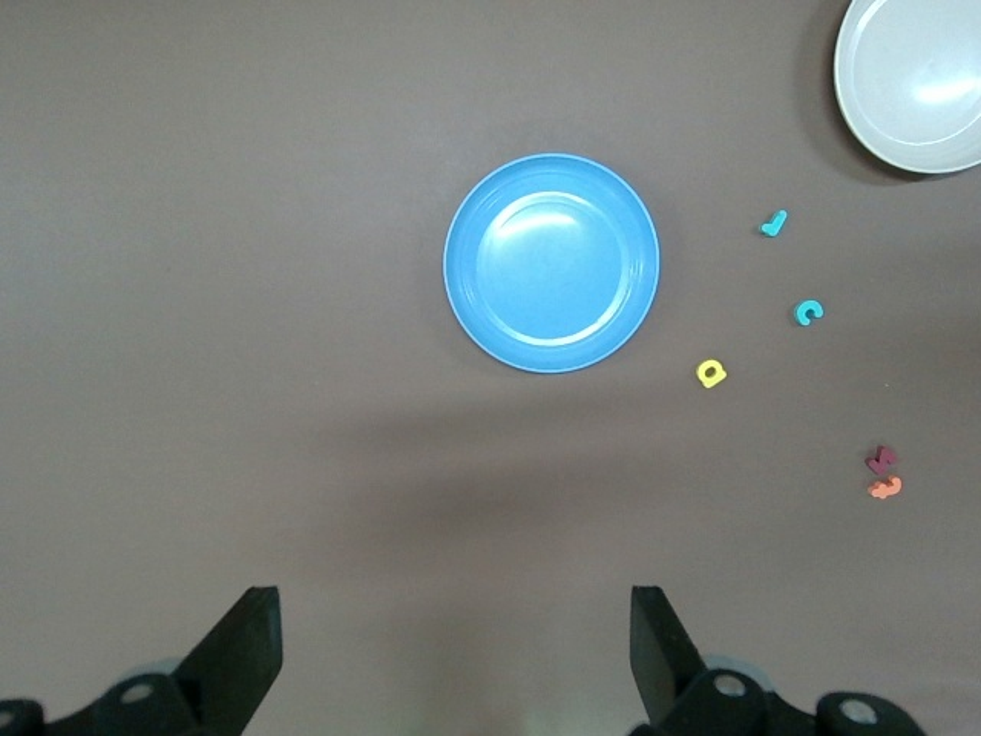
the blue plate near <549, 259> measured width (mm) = 196
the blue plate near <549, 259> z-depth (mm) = 556
